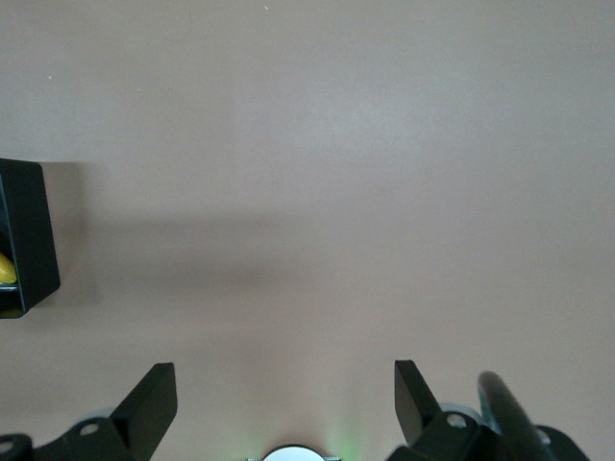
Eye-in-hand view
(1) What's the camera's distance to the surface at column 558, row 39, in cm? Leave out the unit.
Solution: 59.9
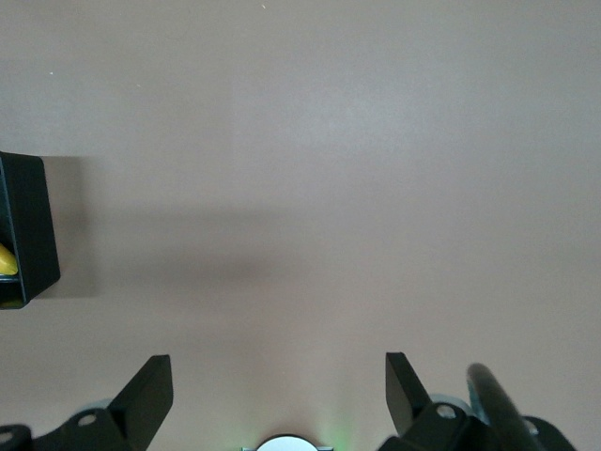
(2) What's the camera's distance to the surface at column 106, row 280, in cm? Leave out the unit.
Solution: 65.5
